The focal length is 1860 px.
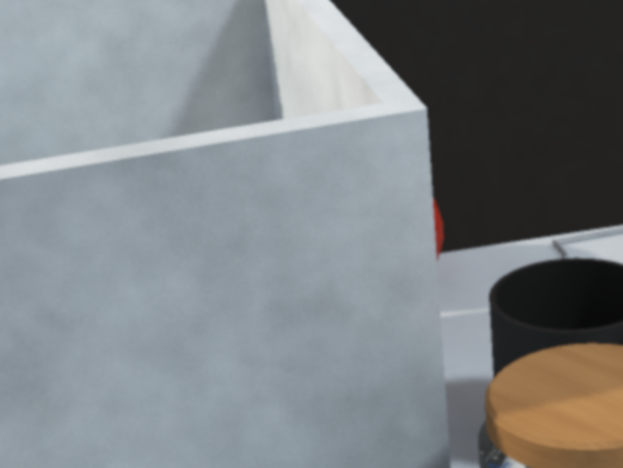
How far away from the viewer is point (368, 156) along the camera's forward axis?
2.329 ft

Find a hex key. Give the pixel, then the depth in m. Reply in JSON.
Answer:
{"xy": [596, 236], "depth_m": 1.108}

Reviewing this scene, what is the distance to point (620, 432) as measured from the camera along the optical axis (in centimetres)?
67.5

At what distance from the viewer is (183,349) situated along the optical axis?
0.72m

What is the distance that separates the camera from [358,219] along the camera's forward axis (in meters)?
0.72

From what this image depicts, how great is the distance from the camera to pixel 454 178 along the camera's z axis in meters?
1.47
